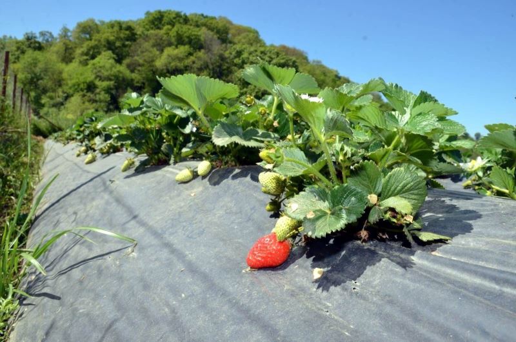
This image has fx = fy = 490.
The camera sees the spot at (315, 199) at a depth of 39.4 centimetres.
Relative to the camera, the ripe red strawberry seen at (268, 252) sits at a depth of 41.0 centimetres.
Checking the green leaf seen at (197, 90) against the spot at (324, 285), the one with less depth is the spot at (324, 285).
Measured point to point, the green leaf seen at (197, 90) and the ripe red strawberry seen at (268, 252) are 26.8 centimetres apart.
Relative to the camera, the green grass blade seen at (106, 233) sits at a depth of 54.7 centimetres.
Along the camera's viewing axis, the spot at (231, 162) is 64.6 centimetres out.
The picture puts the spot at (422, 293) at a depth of 34.0 centimetres.
